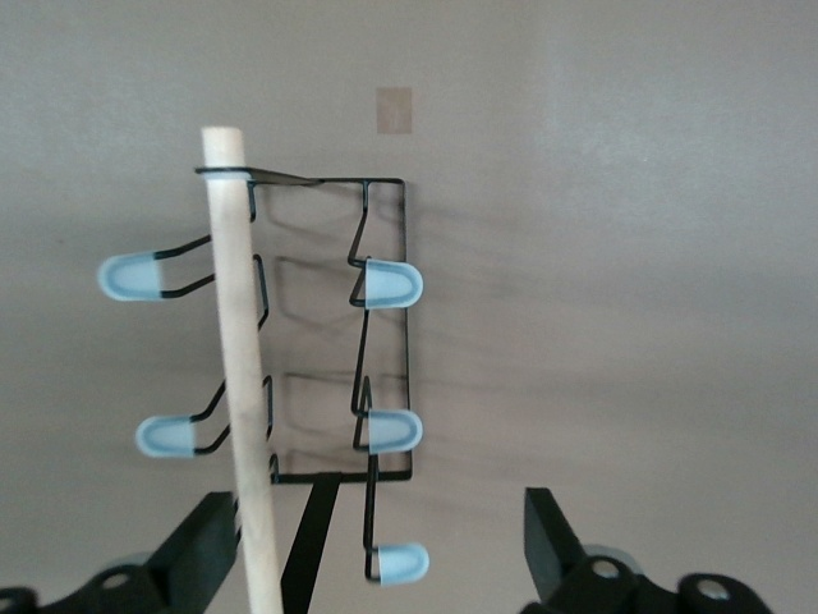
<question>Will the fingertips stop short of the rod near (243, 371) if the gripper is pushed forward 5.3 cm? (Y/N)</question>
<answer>N</answer>
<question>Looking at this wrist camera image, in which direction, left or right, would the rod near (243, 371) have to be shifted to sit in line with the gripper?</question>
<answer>right</answer>
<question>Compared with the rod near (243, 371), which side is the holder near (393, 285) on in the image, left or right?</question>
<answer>right</answer>
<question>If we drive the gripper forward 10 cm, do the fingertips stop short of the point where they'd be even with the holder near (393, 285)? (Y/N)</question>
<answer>N</answer>
